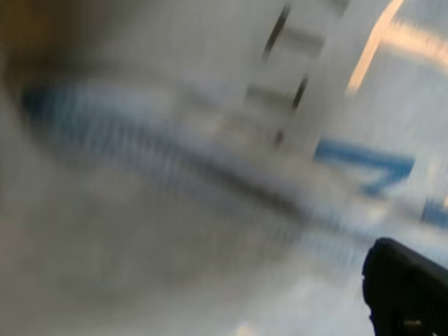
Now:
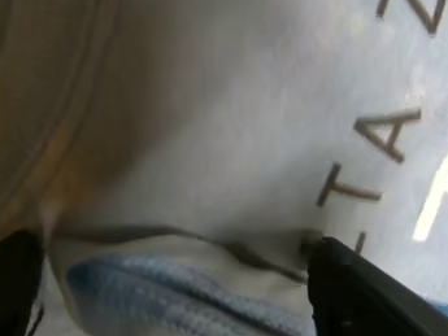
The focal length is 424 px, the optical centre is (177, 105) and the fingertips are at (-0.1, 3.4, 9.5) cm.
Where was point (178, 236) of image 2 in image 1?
[132, 74]
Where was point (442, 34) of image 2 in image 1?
out of view
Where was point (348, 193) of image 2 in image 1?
[294, 39]
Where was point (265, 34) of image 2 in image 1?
out of view
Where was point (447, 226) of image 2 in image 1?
[377, 77]
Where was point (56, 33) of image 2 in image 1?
out of view
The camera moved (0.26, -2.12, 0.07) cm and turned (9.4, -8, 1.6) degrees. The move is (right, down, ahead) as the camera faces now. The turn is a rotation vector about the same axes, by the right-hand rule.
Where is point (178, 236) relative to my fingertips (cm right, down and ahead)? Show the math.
Same point in image 1: (132, 74)
Lens distortion: small
Without the rotation = (132, 74) rotated by (-9.4, 8, -1.6) degrees = (192, 144)
Parallax in y = 144 - 236 = -92 px
Pixels from centre = 144 - 105 = 39 px
Depth = (focal length × move down - pixels from centre × move ahead) / parallax = (424 × (-2.12) - 39 × 0.07) / (-92) = (-898.88 - 2.73) / (-92) = -901.61 / (-92) = 9.8 cm
Right of the camera = (x - centre x) × depth / focal length = (178 - 177) × 9.8 / 424 = 0.0 cm
Down from the camera = (y - centre y) × depth / focal length = (236 - 105) × 9.8 / 424 = 3.0 cm
From the fingertips = (right, down, depth) - fingertips = (0.0, 3.0, 9.8) - (-0.1, 3.4, 9.5) = (0.1, -0.4, 0.3) cm
Between the fingers? yes
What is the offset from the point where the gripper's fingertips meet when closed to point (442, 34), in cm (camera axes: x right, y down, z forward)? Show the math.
Same point in image 1: out of view, so can't triangulate
Depth ≈ 8.7 cm
Right of the camera = (x - centre x) × depth / focal length = (442 - 177) × 8.7 / 424 = 5.4 cm
Down from the camera = (y - centre y) × depth / focal length = (34 - 105) × 8.7 / 424 = -1.5 cm
From the fingertips = (right, down, depth) - fingertips = (5.4, -1.5, 8.7) - (-0.1, 3.4, 9.5) = (5.5, -4.9, -0.8) cm
Between the fingers? no
